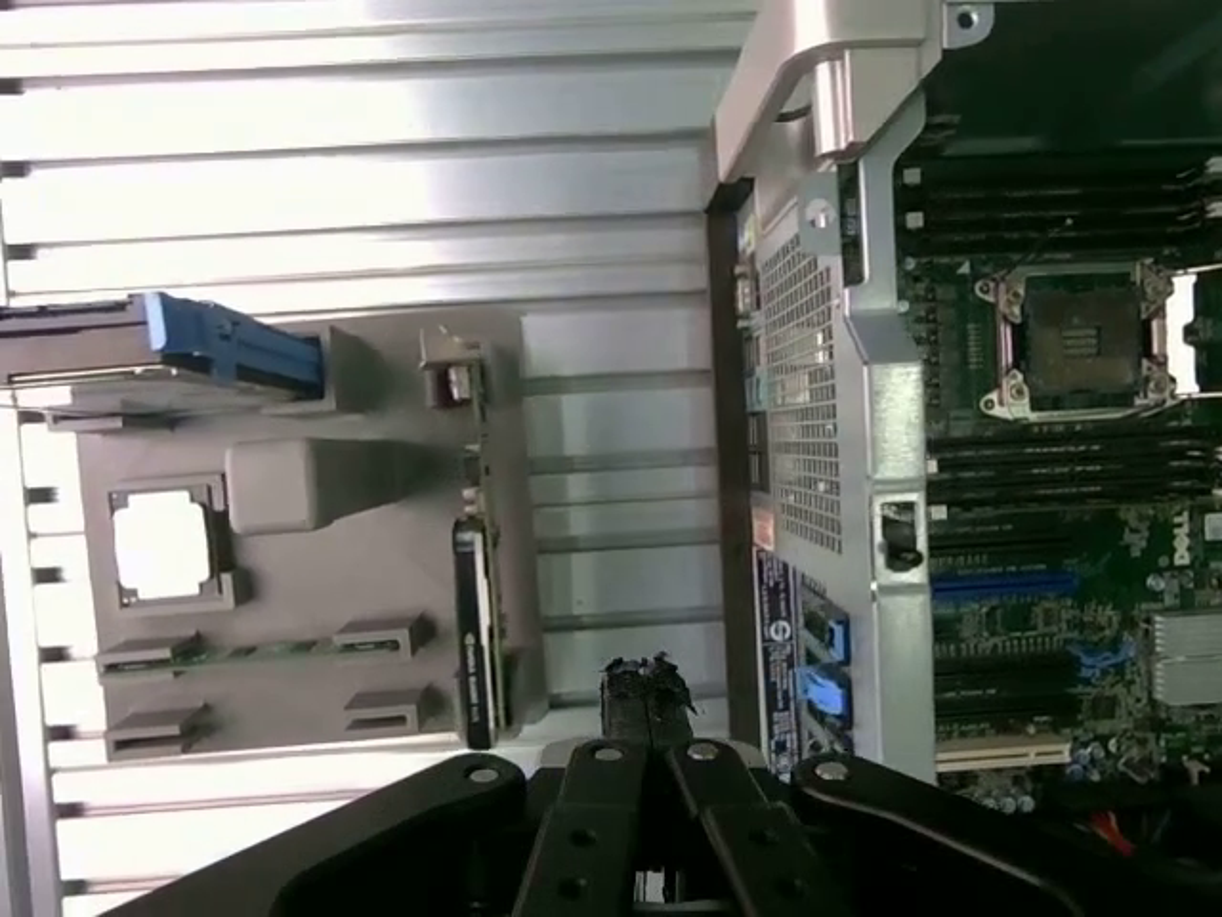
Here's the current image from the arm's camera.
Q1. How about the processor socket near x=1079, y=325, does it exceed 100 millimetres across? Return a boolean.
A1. false

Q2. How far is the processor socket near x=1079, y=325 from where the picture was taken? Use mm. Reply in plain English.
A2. The estimated depth of the processor socket near x=1079, y=325 from the camera is 361 millimetres.

